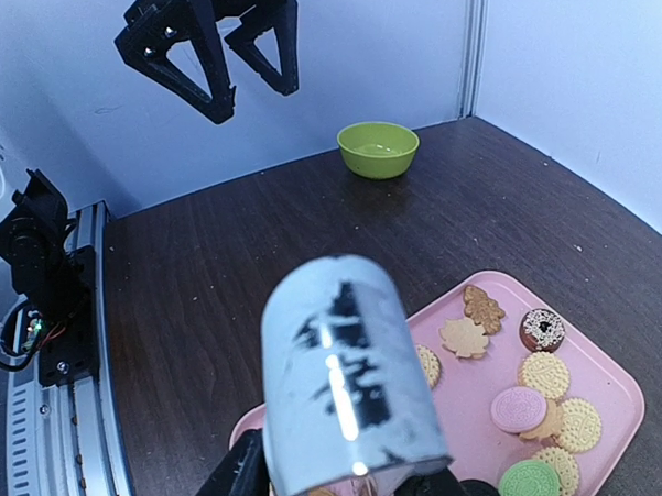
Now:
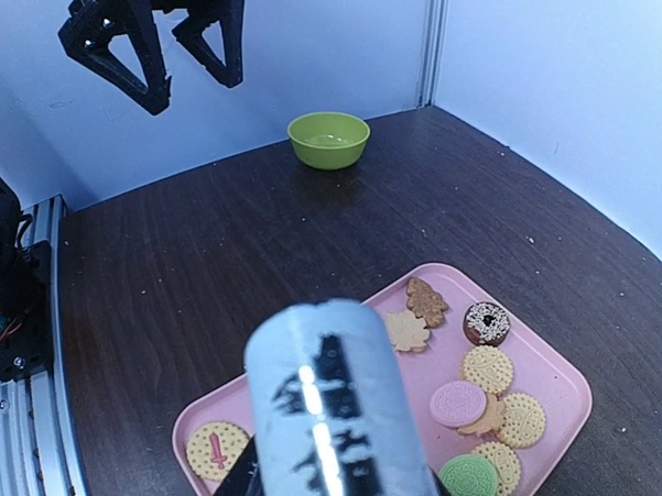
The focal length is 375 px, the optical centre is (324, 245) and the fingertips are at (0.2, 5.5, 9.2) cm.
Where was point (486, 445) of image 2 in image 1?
[546, 451]
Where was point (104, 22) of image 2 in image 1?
[166, 31]
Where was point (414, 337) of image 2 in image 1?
[474, 343]
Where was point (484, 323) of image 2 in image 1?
[540, 330]
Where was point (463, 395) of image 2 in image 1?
[523, 401]
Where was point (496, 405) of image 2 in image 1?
[555, 410]
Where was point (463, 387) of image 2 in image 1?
[523, 393]
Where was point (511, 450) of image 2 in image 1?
[570, 455]
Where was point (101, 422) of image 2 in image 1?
[151, 431]
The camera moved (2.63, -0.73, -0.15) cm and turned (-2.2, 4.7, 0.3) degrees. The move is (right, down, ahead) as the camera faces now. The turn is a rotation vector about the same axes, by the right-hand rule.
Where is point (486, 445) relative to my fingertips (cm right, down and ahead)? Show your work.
Same point in image 1: (546, 451)
Lens distortion: too large to triangulate
Depth by eye ≈ 23.4 cm
Right of the camera ≈ 12.1 cm
Down from the camera ≈ 15.0 cm
Offset = (right, down, depth) − fingertips = (12.1, 15.0, 23.4) − (0.2, 5.5, 9.2) = (11.9, 9.5, 14.2) cm
Between the fingers? no
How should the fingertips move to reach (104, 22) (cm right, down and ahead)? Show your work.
Same point in image 1: (166, 31)
Lens distortion: too large to triangulate
Depth by eye ≈ 16.0 cm
Right of the camera ≈ -12.5 cm
Down from the camera ≈ -12.7 cm
Offset = (right, down, depth) − fingertips = (-12.5, -12.7, 16.0) − (0.2, 5.5, 9.2) = (-12.7, -18.2, 6.8) cm
Between the fingers? no
